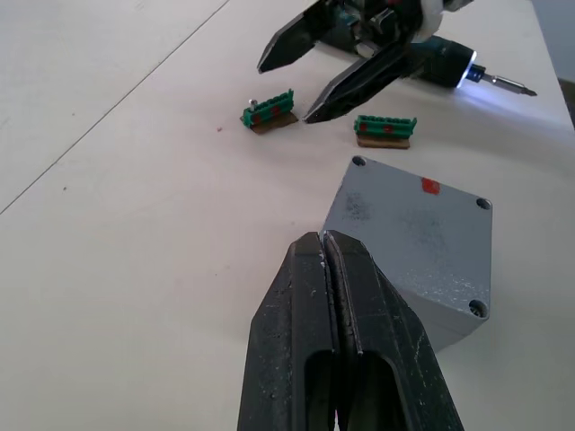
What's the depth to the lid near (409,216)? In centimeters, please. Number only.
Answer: 15.9
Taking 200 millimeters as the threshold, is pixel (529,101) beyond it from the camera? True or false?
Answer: True
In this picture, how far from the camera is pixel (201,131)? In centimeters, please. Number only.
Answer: 25.5
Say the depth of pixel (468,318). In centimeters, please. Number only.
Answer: 13.5
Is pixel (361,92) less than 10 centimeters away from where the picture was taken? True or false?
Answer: False
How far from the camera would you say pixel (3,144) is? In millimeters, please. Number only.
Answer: 228
